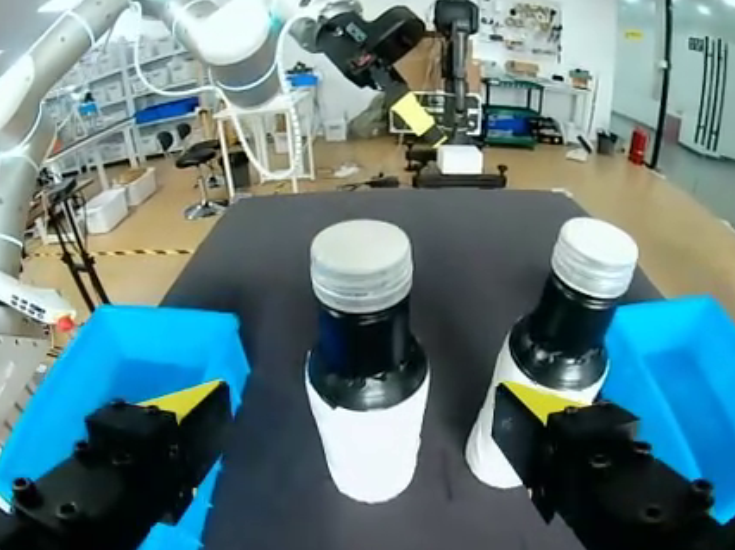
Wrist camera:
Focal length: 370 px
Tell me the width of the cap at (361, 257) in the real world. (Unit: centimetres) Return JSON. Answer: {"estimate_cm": 3.7}
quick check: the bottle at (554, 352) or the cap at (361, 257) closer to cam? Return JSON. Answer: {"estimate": "cap"}
